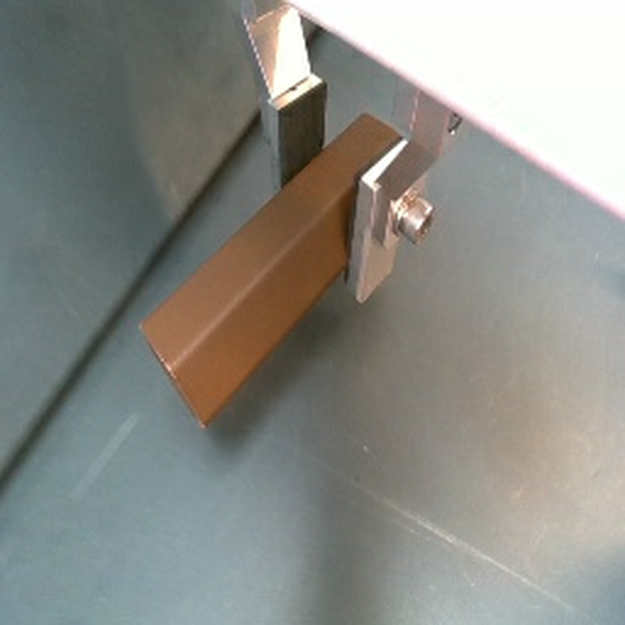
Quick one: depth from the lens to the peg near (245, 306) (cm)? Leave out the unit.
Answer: 12.2
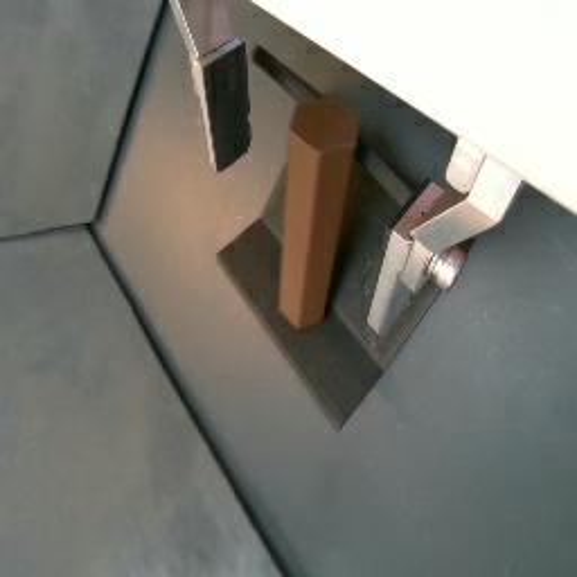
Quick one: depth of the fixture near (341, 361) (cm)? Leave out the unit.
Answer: 22.0
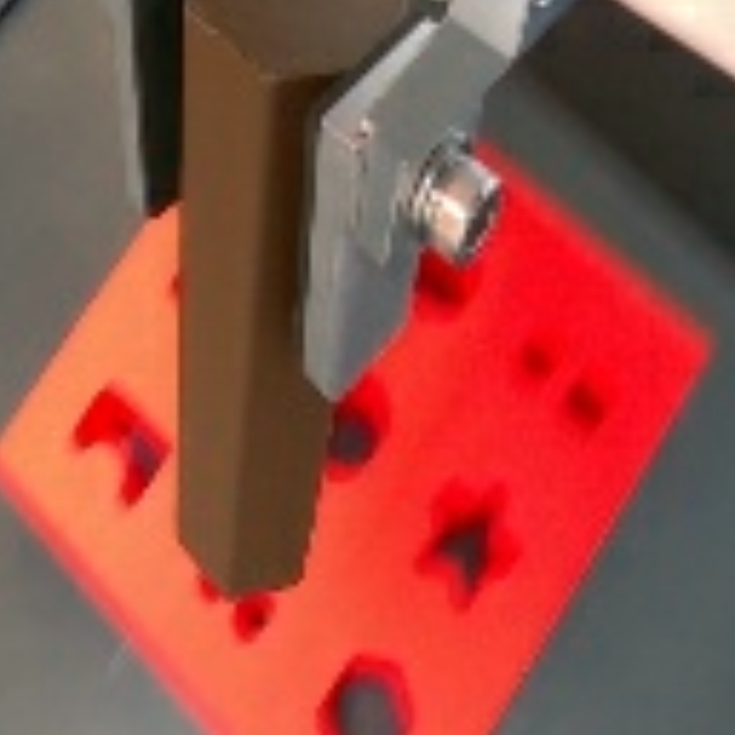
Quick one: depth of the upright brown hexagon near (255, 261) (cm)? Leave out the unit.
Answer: 13.2
